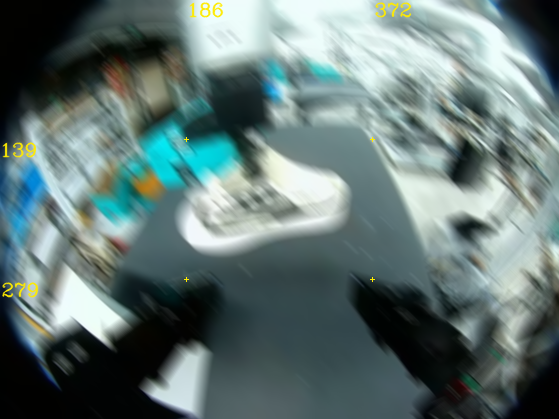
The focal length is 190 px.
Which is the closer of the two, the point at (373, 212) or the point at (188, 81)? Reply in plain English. The point at (373, 212).
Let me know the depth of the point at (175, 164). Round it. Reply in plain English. 0.4 m or so.
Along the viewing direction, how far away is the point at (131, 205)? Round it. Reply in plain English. It's about 1.3 m away.
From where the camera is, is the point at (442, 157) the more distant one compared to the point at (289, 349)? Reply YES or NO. YES.
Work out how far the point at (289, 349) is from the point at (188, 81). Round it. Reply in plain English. Looks like 4.4 m.
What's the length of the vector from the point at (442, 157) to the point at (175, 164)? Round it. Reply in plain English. Approximately 2.3 m.
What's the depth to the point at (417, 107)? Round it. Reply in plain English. It's about 2.8 m away.
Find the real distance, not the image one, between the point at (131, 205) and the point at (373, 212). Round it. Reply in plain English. About 1.9 m, straight-line.
